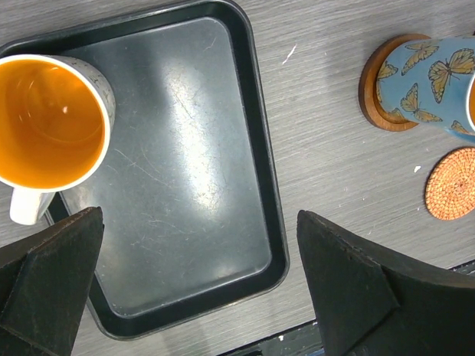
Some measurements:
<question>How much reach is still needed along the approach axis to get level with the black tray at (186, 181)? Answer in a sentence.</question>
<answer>The axial distance from the jaws to the black tray is 15.0 cm.</answer>
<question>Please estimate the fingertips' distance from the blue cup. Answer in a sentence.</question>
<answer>Measured at the fingertips, my distance to the blue cup is 27.5 cm.</answer>
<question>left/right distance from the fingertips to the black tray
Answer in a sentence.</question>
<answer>Compared with the fingertips, the black tray sits off to the side by 1.7 cm to the left.</answer>
